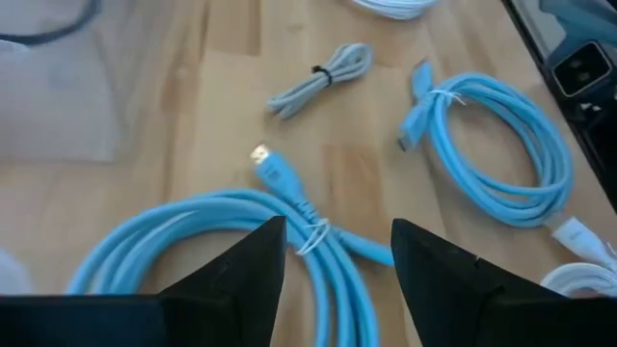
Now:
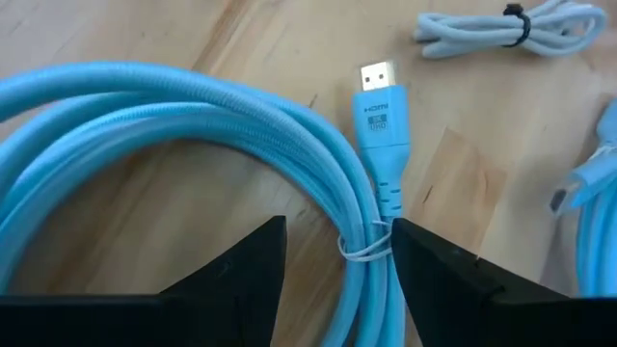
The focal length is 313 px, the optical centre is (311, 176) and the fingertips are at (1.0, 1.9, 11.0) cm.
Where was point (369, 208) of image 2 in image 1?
[299, 221]
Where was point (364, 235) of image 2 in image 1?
[302, 236]
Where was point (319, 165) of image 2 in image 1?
[259, 214]
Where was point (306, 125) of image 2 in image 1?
[241, 197]
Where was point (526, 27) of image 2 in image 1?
[328, 73]
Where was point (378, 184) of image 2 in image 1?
[295, 205]
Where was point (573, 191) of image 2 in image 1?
[404, 136]
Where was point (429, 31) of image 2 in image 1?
[276, 105]
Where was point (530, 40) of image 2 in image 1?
[336, 76]
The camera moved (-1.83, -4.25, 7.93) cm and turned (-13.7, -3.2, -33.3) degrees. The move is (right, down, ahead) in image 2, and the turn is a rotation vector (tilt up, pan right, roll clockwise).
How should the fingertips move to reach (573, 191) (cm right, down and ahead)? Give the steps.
Same point in image 1: (404, 136)
Lens distortion: small
Without the rotation = (404, 136) rotated by (13.7, 3.2, 33.3) degrees = (456, 127)
Parallax in x = 456 - 573 = -117 px
Pixels from centre = 456 - 311 = 145 px
Depth = (focal length · move right - pixels from centre · move ahead) / parallax = (313 · (-1.83) - 145 · 7.93) / (-117) = (-572.79 - 1149.85) / (-117) = -1722.64 / (-117) = 14.7 cm
Right of the camera ≈ 12.5 cm
Down from the camera ≈ 0.7 cm
Offset = (right, down, depth) - fingertips = (12.5, 0.7, 14.7) - (1.0, 1.9, 11.0) = (11.5, -1.2, 3.7) cm
Would the fingertips close on that exact spot? no
